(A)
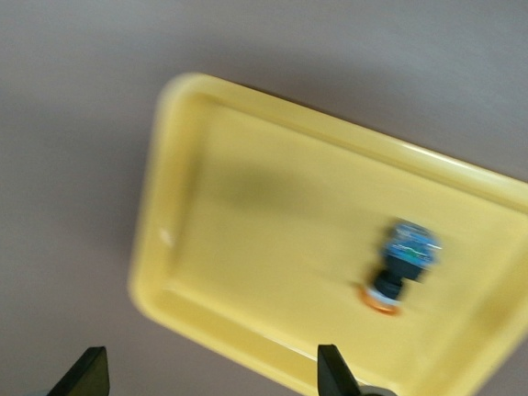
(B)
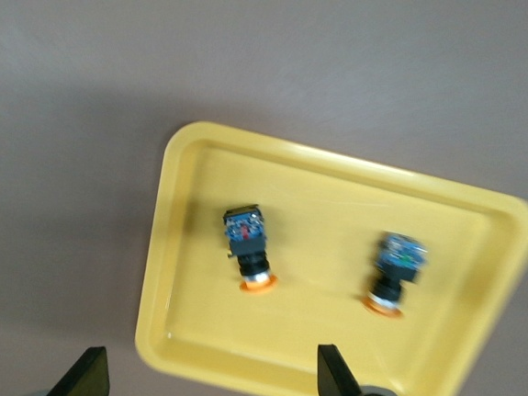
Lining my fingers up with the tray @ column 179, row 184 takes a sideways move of 40 mm to the left.
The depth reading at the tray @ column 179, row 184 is 329 mm.
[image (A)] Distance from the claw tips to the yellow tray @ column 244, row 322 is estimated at 235 mm.
